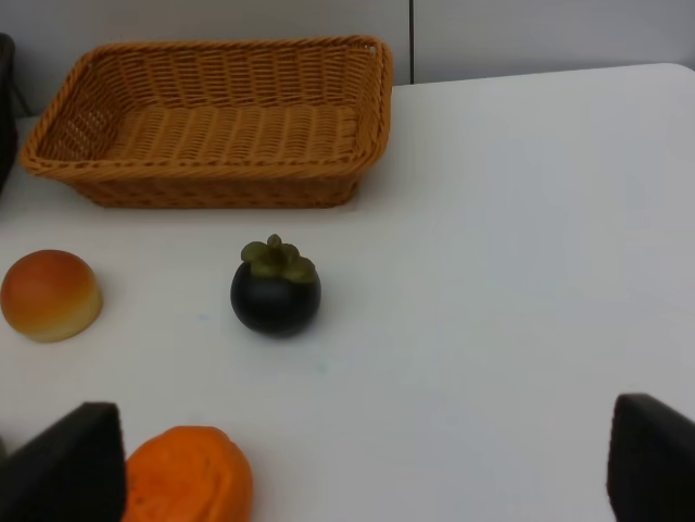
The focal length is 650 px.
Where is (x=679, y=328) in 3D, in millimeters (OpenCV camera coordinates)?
(221, 42, 438)

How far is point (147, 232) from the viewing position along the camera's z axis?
0.552 m

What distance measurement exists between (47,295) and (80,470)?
15.50 inches

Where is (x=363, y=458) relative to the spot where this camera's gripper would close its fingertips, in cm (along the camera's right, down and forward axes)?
(0.6, 8.5, 27.5)

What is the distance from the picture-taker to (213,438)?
363 millimetres

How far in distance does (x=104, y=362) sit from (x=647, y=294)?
0.382 meters

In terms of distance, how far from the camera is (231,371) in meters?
0.447

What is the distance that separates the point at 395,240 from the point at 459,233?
0.051 meters

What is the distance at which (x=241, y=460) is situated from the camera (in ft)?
1.197

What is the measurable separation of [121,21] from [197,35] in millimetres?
75

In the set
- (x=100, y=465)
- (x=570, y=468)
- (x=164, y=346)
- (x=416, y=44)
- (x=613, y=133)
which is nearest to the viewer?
(x=100, y=465)

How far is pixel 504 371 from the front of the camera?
1.402 feet

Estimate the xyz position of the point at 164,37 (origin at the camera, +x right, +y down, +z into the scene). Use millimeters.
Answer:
(-186, -234, 680)

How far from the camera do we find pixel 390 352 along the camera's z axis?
1.462 feet

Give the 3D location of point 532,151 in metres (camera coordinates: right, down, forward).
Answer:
(0.165, -0.100, 0.579)

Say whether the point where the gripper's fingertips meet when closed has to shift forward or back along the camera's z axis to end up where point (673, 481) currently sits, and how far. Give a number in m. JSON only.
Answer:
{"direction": "back", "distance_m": 0.022}

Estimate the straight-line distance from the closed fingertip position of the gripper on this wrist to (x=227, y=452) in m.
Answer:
0.259

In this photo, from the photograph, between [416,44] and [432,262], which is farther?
[416,44]

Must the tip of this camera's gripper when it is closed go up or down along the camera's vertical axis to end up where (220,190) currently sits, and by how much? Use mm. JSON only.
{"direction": "up", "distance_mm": 91}

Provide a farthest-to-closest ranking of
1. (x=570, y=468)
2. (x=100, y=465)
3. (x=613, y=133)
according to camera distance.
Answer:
(x=613, y=133)
(x=570, y=468)
(x=100, y=465)

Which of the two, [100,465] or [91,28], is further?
[91,28]

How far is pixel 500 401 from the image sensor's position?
413 mm

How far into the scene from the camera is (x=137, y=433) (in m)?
0.421

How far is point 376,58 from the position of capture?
0.611m

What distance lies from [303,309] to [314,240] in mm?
104

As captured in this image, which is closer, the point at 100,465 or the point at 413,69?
the point at 100,465

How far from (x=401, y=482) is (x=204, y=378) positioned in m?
0.150
